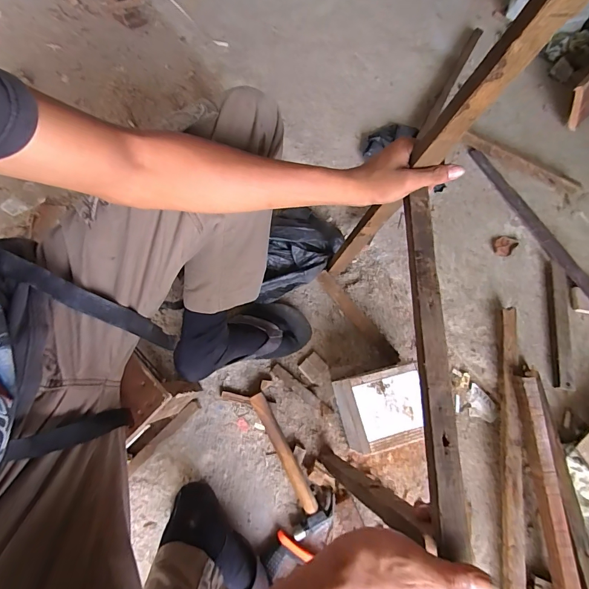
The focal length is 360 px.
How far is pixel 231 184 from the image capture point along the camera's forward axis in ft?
1.224

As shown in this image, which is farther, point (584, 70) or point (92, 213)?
point (584, 70)

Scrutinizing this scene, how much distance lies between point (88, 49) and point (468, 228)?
3.578 ft

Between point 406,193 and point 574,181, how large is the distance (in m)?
0.722

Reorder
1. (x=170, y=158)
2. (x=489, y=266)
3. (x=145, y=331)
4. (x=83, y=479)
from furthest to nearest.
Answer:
(x=489, y=266) > (x=145, y=331) > (x=83, y=479) > (x=170, y=158)

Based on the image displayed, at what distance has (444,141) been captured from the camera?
13.78 inches

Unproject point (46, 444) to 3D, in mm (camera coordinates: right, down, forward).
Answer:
(-236, 138, 364)

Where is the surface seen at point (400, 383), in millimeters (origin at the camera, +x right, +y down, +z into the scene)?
(186, 150, 667)

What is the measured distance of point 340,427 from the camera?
0.746m

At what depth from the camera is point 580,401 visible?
0.737m

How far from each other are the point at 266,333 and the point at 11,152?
0.506 metres

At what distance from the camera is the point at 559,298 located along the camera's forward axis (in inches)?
30.85

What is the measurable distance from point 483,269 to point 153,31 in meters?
1.068

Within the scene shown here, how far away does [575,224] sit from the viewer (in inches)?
32.77

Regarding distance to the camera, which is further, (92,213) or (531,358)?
(531,358)

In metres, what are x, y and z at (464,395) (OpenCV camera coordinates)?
(0.339, 0.192, 0.759)

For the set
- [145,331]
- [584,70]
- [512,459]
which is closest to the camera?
[145,331]

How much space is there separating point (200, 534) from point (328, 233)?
0.575 metres

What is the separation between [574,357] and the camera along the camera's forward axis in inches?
29.43

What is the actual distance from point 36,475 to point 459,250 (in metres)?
0.799

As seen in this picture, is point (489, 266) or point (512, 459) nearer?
point (512, 459)

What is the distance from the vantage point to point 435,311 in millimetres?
376

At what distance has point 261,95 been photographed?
1.520 ft
